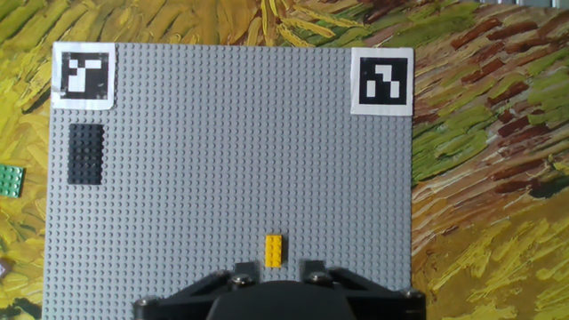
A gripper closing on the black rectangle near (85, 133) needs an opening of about 3 cm.
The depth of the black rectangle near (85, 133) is 42 cm.
